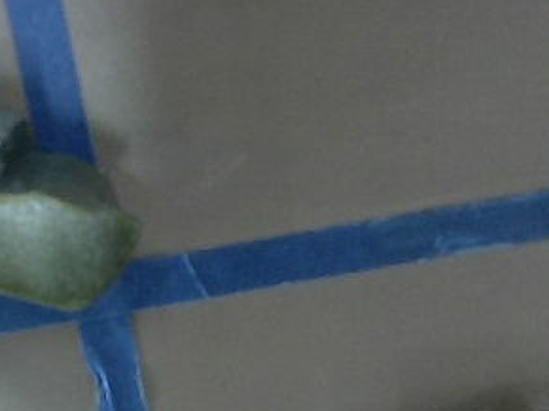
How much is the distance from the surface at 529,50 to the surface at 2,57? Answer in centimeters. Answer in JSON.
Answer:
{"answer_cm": 9.4}
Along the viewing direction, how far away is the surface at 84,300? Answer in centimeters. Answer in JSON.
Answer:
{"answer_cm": 14.6}
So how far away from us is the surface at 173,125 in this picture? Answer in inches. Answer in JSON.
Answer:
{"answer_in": 6.3}
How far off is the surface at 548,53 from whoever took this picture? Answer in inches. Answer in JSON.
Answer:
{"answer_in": 6.5}
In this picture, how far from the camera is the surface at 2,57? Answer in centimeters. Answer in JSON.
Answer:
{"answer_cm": 15.1}
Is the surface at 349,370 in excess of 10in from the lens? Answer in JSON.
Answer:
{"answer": false}
